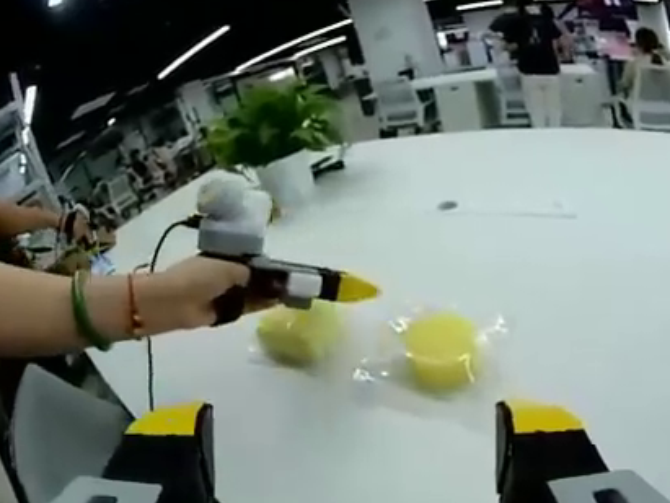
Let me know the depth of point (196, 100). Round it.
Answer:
It's 492 centimetres away.
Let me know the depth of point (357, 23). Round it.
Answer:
It's 476 centimetres away.
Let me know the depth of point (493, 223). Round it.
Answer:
It's 52 centimetres away.
